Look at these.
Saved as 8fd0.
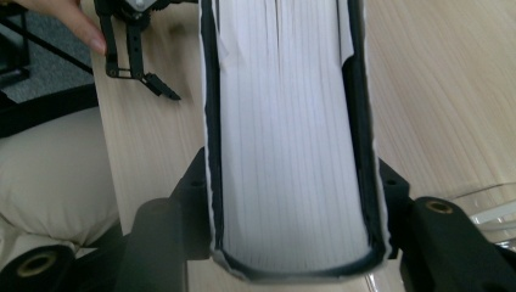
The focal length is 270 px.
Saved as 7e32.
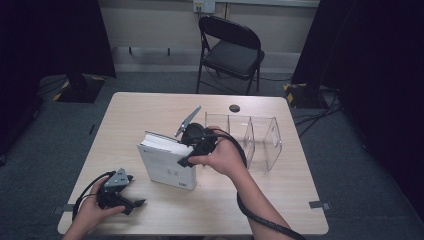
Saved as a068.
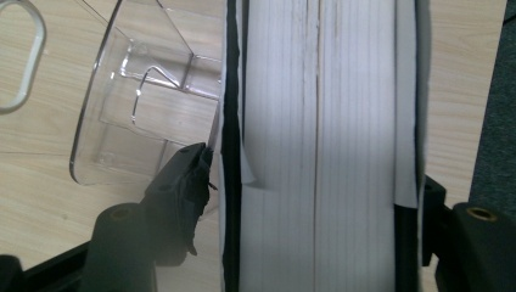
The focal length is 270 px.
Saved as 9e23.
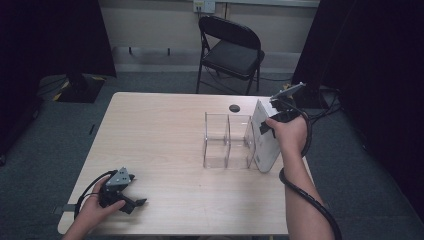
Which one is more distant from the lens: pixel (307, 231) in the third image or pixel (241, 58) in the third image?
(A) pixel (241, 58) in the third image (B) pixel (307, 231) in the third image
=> A
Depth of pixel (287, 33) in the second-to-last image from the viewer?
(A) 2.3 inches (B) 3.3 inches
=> B
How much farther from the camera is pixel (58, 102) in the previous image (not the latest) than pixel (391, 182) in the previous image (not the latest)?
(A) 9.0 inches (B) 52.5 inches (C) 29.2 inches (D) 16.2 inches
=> A
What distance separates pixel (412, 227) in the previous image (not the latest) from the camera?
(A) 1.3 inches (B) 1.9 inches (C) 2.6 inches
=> C
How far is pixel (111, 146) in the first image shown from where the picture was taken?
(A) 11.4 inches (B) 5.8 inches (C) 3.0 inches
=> A
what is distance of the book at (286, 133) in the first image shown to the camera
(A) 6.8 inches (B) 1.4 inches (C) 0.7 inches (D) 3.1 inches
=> D
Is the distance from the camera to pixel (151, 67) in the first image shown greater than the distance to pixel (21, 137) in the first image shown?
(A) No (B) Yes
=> A
